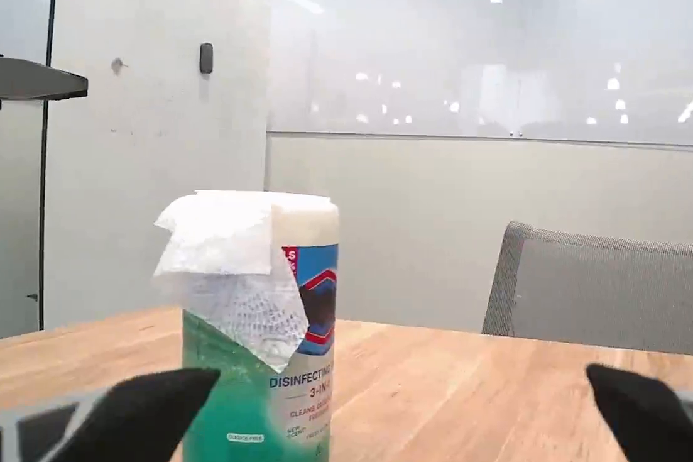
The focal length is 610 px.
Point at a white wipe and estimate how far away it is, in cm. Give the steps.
Pixel: (225, 266)
Opposite edges: (201, 192), (245, 347)
Span in pixels = √((245 - 201)² + (347 - 192)²) = 161 px
Physical span ≈ 10.4 cm
Distance from the camera = focal length · physical span / span in pixels = 610 · 10.4 / 161 = 39.4 cm
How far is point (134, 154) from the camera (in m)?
2.226
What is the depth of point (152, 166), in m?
2.308
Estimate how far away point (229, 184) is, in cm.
273.6
